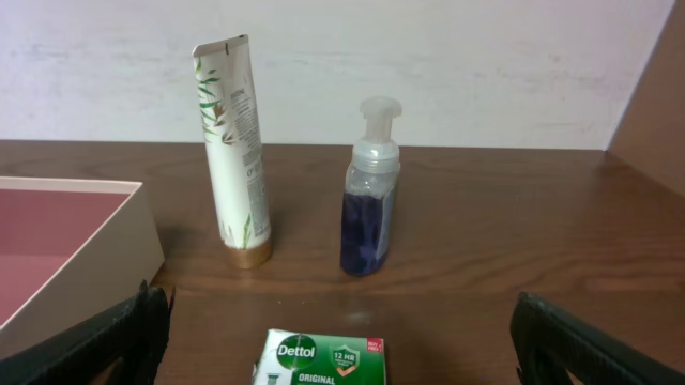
how much up/down does the arm need to go, in the tool frame, to face the white Pantene tube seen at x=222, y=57 straight on
Round it. Use a full sentence.
To bring the jaws onto the white Pantene tube vertically in the wrist view, the gripper should travel 0.06 m up.
The white Pantene tube sideways from the fingers: how far? Round it. Use a full sentence.
Compared with the fingertips, the white Pantene tube sits off to the side by 0.09 m left.
Report the depth value at the white Pantene tube. Round it. Use a full sentence.
Looking through the camera, the white Pantene tube is about 0.25 m away.
